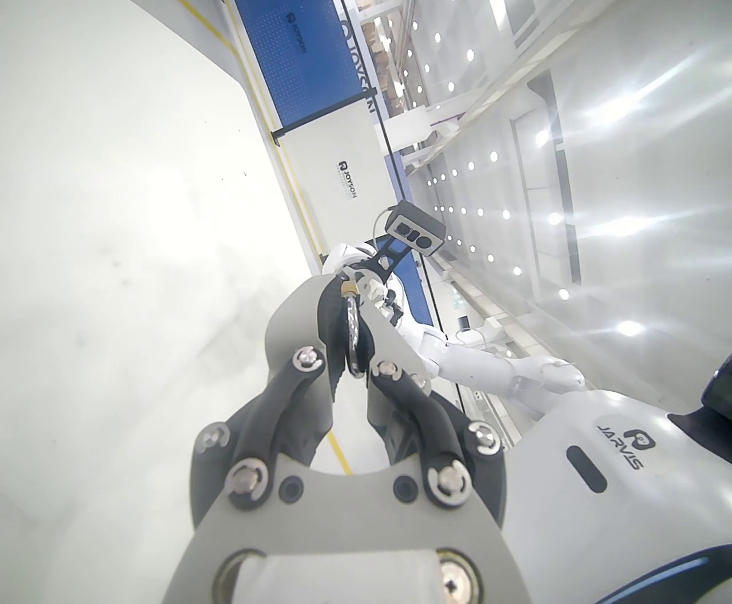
Of the spot at column 93, row 332 and the spot at column 613, row 162, the camera is farther from the spot at column 613, row 162.
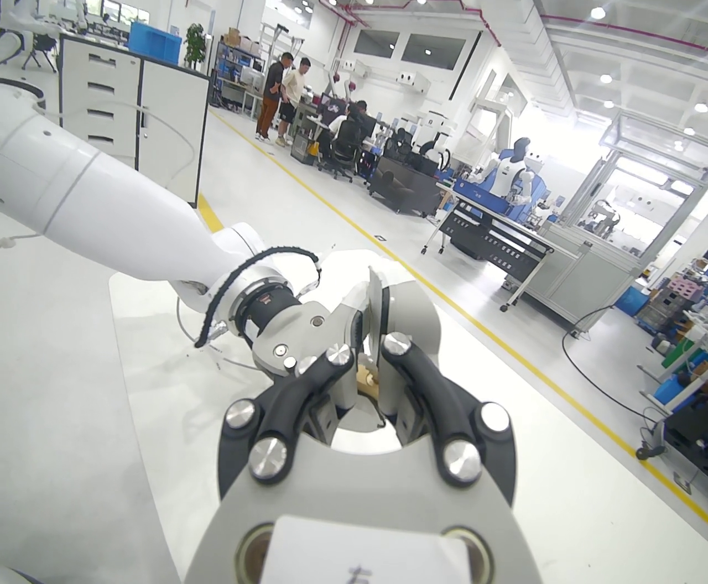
Of the spot at column 495, row 184 and the spot at column 176, row 432, the camera is farther from the spot at column 495, row 184.
